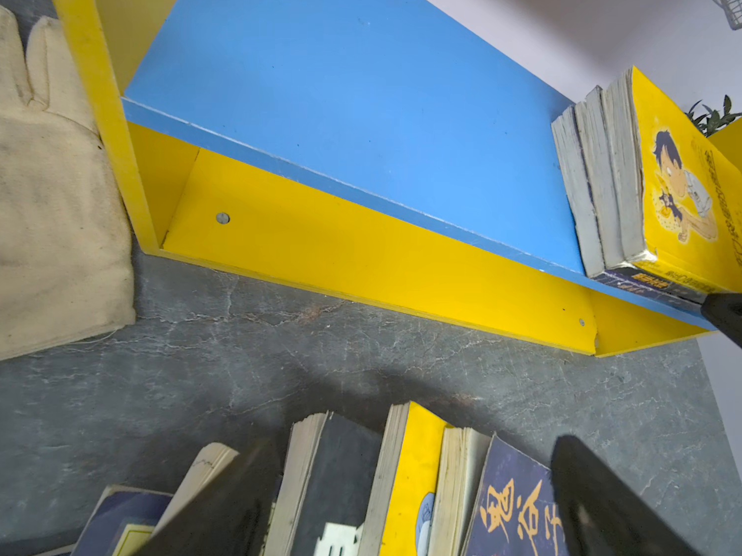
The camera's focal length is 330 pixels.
Q: How far in front of the end effector tip, along its axis, is the yellow book at pixel [691, 232] in centimeters? Roughly is fine.
A: 17
Q: Break down the path from the hand to the black book at pixel [314, 534] into its three gripper-frame parts. Measure in centimeters. Roughly is fine. Positive means right and down and forward.
A: [-5, +11, +4]
Q: Give me the side offset to the yellow book at pixel [691, 232], measured from the fingertips. Measure in centimeters. Roughly is fine. Use signs: + is right.
A: +21
